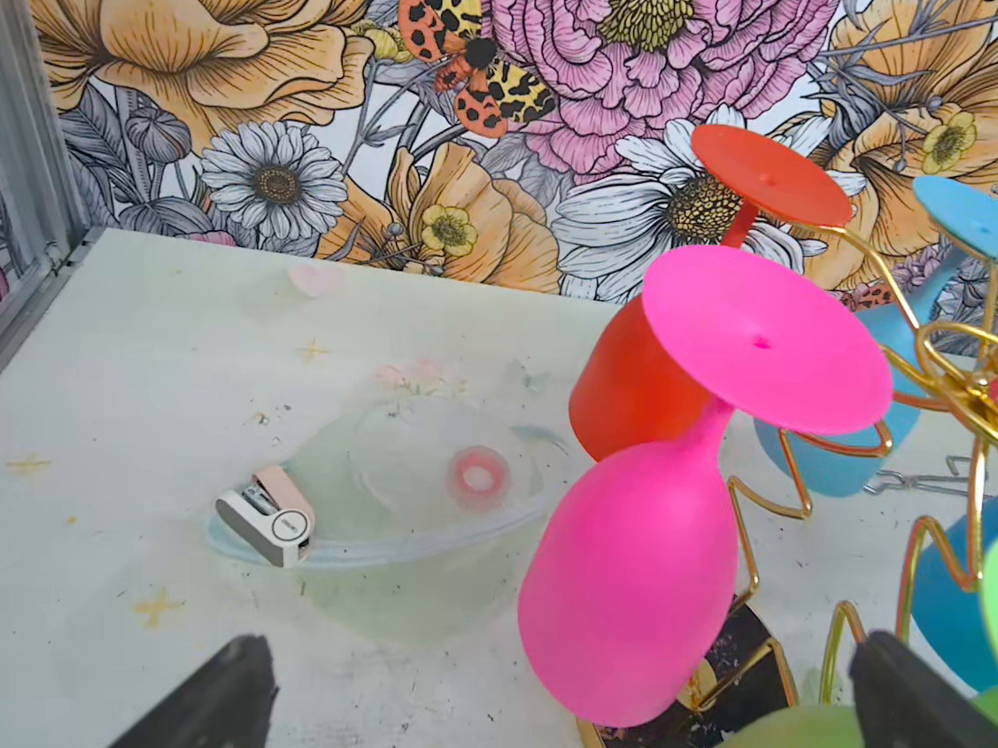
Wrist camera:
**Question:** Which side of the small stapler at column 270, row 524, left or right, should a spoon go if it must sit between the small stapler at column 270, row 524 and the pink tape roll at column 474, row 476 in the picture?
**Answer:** Right

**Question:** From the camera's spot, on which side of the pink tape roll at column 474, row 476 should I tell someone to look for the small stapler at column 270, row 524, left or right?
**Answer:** Left

